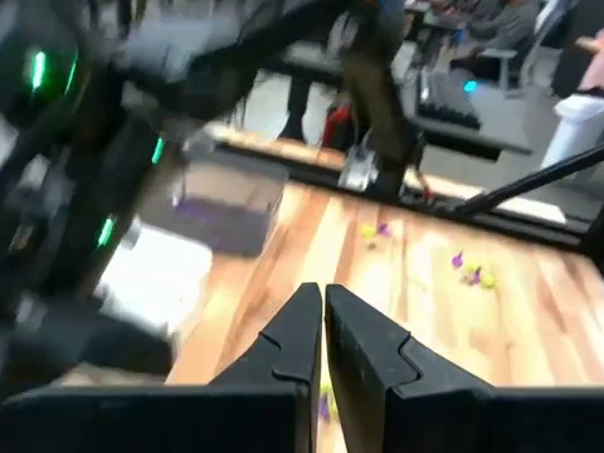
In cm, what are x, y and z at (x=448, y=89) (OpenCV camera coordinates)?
(41.0, -38.4, 116.1)

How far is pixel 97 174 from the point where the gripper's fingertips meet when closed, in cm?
17.2

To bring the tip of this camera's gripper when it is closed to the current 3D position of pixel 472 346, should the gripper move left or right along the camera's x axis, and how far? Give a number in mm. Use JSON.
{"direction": "right", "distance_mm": 193}

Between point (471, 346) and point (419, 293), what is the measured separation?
0.093 m

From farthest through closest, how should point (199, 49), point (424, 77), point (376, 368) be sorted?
point (424, 77) > point (199, 49) > point (376, 368)

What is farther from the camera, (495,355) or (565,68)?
(565,68)

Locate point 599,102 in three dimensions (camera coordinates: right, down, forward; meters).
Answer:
(2.068, -0.863, 2.899)

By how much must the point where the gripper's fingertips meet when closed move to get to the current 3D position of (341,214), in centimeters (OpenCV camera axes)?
(5.9, -4.0, 57.6)

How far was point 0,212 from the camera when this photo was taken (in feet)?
0.597

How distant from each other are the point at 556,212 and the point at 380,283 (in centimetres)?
46.4

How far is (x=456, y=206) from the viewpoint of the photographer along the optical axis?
2.357 feet

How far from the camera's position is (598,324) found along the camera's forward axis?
1.819ft

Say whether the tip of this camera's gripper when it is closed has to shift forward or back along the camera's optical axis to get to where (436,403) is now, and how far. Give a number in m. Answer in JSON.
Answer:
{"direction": "back", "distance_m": 0.063}

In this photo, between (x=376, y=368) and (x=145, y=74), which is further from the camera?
(x=145, y=74)

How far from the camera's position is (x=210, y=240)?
540mm

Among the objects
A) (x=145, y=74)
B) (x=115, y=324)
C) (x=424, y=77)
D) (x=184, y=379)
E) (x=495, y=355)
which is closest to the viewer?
(x=115, y=324)

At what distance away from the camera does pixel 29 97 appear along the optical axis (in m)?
0.179

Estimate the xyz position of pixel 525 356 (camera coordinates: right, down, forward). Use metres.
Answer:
(0.260, 0.152, 0.481)

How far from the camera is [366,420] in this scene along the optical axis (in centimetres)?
7.1

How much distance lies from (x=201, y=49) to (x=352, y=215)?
0.467m

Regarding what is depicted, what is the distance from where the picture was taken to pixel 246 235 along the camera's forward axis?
0.526 meters

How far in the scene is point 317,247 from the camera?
59.8 centimetres

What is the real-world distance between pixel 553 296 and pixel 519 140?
0.507 meters

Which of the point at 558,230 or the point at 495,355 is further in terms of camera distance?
the point at 558,230

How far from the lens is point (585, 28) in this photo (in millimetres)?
3790

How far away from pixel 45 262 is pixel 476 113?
102.9 centimetres

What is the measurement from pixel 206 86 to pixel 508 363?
0.440 metres
